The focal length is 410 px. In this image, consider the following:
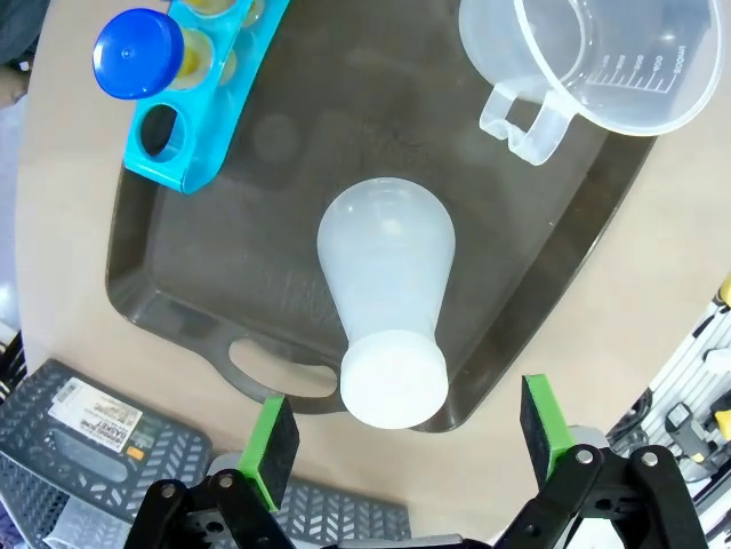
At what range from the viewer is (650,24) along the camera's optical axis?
13.5cm

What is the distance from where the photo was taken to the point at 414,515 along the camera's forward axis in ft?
1.390

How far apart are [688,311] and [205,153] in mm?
396

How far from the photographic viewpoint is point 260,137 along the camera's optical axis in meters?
0.233

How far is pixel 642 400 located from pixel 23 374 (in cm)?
155.2

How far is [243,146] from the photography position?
23.6 cm

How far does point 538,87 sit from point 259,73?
0.519 feet

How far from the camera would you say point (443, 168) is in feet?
0.789

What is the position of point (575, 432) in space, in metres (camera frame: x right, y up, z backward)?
(0.058, -0.042, -0.101)

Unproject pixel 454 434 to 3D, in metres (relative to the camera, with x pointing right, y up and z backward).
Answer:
(0.079, -0.139, -0.355)

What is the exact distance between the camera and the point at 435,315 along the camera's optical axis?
17.5cm

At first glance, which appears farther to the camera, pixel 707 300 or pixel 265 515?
pixel 707 300

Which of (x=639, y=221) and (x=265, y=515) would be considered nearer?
(x=265, y=515)

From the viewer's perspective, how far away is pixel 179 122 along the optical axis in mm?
179

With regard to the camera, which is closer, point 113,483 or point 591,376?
point 113,483

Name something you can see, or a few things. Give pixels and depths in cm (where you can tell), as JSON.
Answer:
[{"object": "black handled tray", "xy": [344, 127], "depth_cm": 23.0}, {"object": "blue tube rack", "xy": [195, 114], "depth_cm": 17.4}, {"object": "translucent white conical flask", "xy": [387, 280], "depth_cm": 17.5}, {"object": "clear measuring cup", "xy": [594, 58]}]

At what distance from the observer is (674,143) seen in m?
0.228

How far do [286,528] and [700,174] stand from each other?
46.0cm
